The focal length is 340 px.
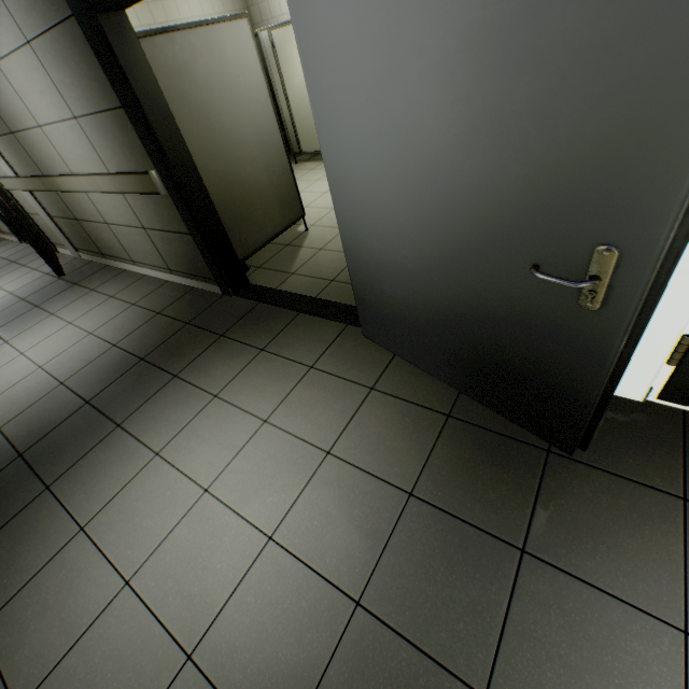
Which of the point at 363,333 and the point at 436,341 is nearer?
the point at 436,341

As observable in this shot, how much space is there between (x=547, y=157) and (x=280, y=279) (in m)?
2.79

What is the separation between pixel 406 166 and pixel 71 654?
2.48 metres

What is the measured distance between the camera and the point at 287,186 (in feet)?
12.5

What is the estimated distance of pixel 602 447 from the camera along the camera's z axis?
1646mm

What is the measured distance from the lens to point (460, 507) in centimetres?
158

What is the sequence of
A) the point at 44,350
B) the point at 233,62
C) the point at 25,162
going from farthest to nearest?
the point at 25,162
the point at 44,350
the point at 233,62

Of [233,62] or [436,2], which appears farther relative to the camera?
[233,62]

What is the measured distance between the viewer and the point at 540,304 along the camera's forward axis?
128cm

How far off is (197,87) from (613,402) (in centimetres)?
363

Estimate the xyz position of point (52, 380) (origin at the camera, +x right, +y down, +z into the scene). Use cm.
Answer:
(-255, 31, 301)

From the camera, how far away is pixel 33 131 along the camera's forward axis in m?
3.46

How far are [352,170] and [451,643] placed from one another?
77.8 inches

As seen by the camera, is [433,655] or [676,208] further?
[433,655]

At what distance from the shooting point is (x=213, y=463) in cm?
203

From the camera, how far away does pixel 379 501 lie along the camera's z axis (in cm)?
168

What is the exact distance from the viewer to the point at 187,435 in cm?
223

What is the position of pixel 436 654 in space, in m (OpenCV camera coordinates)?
(0.33, 1.11, 1.24)

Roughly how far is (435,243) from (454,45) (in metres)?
0.66

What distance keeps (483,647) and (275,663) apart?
2.55ft

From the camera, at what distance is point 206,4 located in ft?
19.2

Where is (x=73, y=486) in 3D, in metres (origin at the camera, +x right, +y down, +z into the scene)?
(-1.67, 0.87, 2.12)

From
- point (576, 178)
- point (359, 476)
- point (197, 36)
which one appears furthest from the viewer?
point (197, 36)
